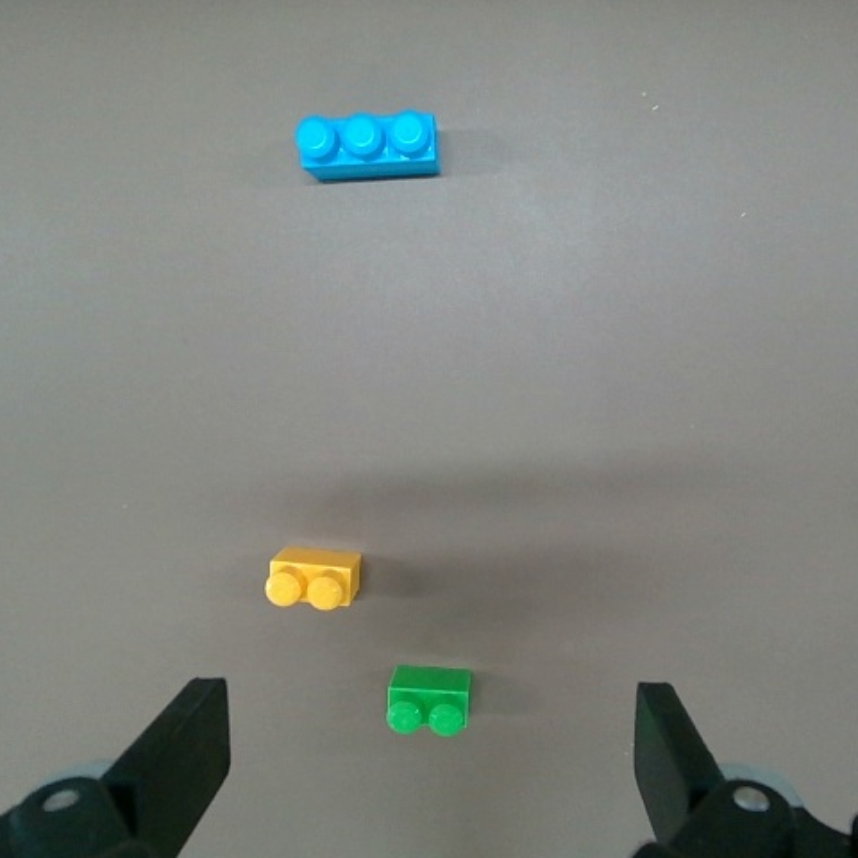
Laterally, the small green brick at 424,696 lies away from the gripper tips by 32 millimetres left.
The gripper, to aim squarely at the blue three-stud brick at 360,147, must move in the image up.
The yellow block is located 371 millimetres from the end effector's fingertips.
Projected onto the approach axis, the distance from the fingertips to the blue three-stud brick at 360,147 comes to 317 millimetres.
